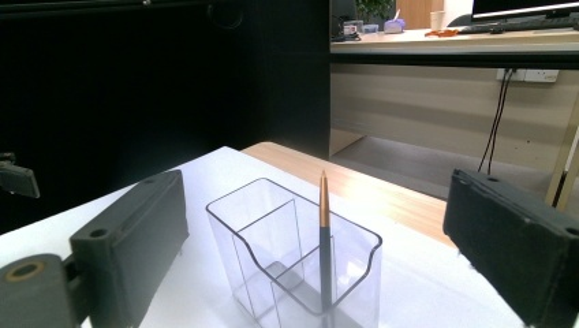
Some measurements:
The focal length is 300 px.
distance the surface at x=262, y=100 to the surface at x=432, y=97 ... 81.7 cm.
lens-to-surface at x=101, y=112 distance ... 114.1 cm.
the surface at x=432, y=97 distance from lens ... 132.4 cm.
